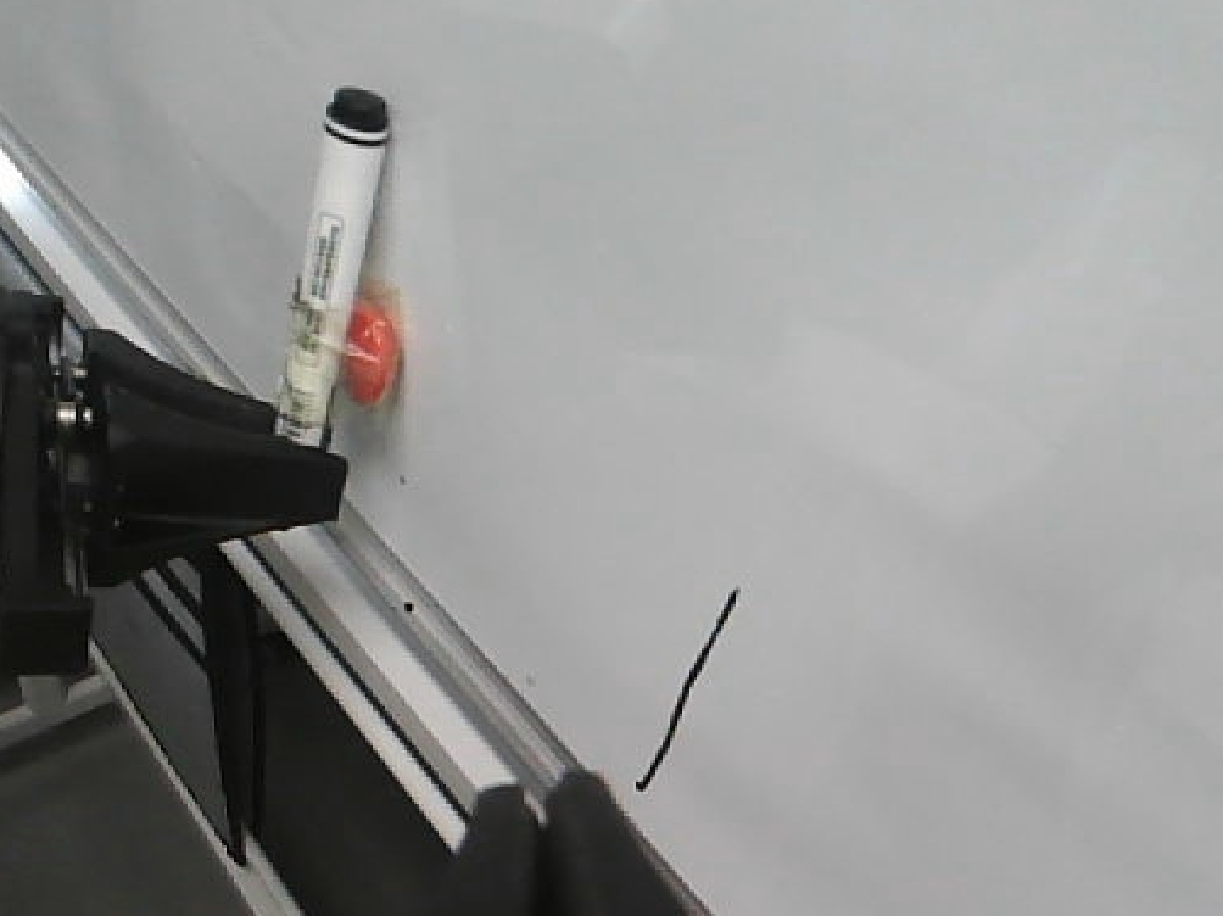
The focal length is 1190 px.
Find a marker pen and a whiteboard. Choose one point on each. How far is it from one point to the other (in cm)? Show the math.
Marker pen: at (356, 113), depth ≈ 30.0 cm
Whiteboard: at (888, 313), depth ≈ 20.4 cm
Gap across the image ≈ 12.6 cm
Depth gap = 30.0 - 20.4 = 9.6 cm
Total distance = √(gap across the image² + depth gap²) = √(12.6² + 9.6²) = 15.8 cm
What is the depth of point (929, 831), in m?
0.236
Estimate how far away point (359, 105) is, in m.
0.300
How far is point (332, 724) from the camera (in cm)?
57.0
